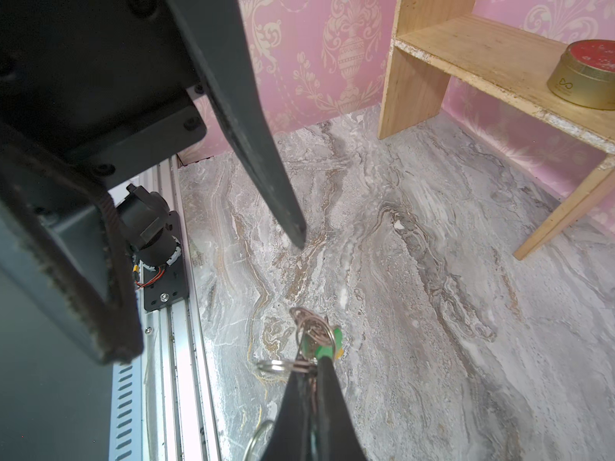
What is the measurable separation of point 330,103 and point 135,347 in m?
0.808

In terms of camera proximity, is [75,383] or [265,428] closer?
[265,428]

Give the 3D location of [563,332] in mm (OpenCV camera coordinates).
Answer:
(372, 139, 372)

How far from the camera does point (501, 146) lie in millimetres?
601

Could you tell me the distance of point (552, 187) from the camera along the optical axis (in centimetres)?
52.3

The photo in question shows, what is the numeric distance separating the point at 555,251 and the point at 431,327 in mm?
271

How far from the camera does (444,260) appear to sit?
0.451 metres

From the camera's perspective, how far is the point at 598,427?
0.310m

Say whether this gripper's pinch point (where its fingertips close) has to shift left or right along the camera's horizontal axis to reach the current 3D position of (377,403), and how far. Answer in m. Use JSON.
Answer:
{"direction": "right", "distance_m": 0.091}

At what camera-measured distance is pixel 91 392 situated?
14.87 inches

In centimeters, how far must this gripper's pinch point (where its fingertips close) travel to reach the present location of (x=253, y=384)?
32.1

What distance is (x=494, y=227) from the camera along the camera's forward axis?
48.1 centimetres

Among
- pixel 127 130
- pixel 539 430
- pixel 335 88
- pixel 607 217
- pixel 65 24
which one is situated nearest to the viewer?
pixel 65 24

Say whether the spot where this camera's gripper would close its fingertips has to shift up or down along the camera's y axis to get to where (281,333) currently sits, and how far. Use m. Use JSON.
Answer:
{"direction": "down", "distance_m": 0.100}

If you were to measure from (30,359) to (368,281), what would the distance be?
1.778ft

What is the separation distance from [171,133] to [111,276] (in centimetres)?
6.1

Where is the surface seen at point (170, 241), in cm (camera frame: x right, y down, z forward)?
(-24.4, 1.7, 46.8)

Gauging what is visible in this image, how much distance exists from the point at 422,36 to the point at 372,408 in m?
0.594

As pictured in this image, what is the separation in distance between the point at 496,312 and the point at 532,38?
44.8 centimetres

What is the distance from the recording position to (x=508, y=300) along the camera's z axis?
0.403 m

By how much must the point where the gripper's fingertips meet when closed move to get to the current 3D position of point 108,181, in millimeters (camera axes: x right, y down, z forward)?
(-86, -68, 17)

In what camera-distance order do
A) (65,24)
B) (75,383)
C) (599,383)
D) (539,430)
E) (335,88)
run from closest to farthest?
1. (65,24)
2. (539,430)
3. (599,383)
4. (75,383)
5. (335,88)

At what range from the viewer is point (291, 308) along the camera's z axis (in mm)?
424

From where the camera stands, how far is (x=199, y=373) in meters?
0.382

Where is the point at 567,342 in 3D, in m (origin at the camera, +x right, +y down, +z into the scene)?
(0.370, 0.148, 0.363)

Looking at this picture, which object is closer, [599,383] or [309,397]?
[309,397]

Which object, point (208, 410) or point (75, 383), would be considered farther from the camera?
point (75, 383)
